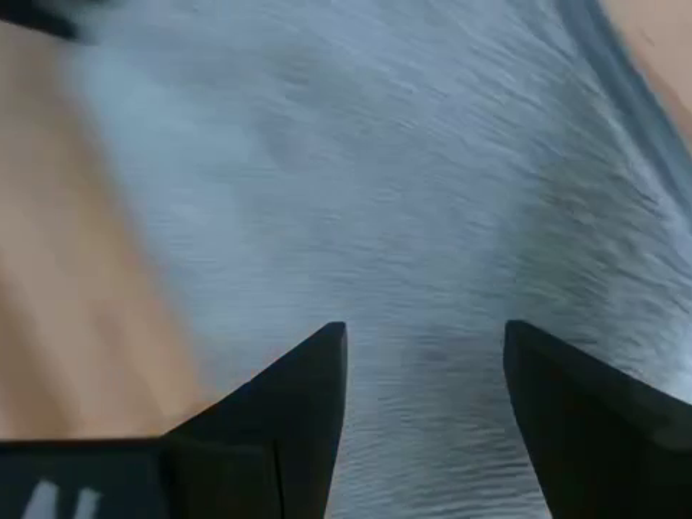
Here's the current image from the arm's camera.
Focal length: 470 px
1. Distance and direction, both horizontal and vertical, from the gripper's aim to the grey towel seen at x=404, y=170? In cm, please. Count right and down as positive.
[-0.5, -3.3]
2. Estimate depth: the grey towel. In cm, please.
13.7
